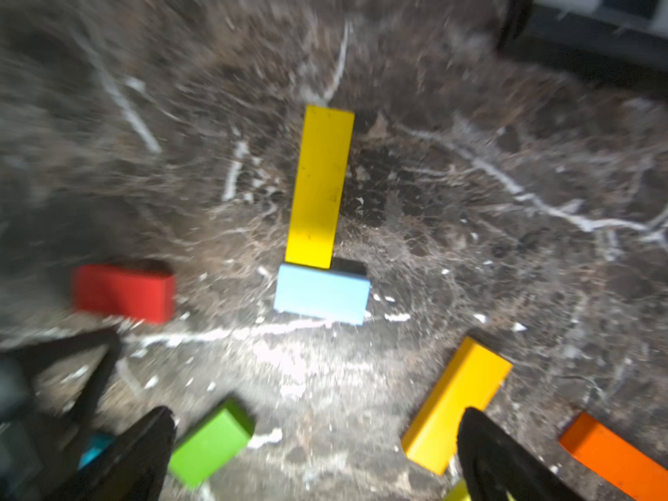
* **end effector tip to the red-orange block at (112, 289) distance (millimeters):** 166
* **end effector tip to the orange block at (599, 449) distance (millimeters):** 241
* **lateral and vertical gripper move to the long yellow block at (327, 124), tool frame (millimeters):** right: 7; up: 78
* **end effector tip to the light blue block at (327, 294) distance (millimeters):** 91
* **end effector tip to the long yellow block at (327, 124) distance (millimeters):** 146
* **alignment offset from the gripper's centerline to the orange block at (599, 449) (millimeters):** right: 203; down: 116
